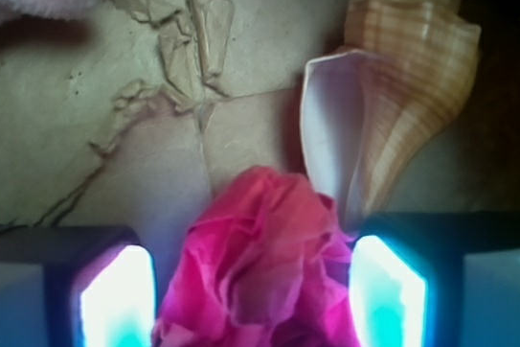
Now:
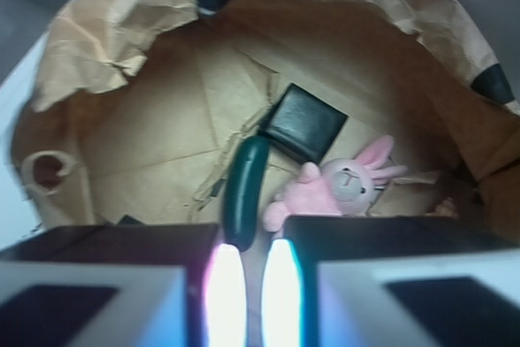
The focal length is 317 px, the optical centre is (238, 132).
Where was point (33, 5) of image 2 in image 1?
out of view
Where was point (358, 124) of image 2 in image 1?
out of view
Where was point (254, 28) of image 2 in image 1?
out of view
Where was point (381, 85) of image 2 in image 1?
out of view
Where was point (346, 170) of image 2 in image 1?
out of view
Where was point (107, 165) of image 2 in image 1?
out of view
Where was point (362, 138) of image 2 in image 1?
out of view
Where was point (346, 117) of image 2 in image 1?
out of view
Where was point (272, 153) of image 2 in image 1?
out of view
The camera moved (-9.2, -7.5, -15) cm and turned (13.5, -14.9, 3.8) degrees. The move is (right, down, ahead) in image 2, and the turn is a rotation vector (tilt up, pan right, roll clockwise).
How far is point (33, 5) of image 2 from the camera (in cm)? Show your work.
Match in image 1: out of view, so can't triangulate
Depth ≈ 27.7 cm
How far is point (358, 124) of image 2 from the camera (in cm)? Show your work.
Match in image 1: out of view, so can't triangulate
Depth ≈ 24.8 cm
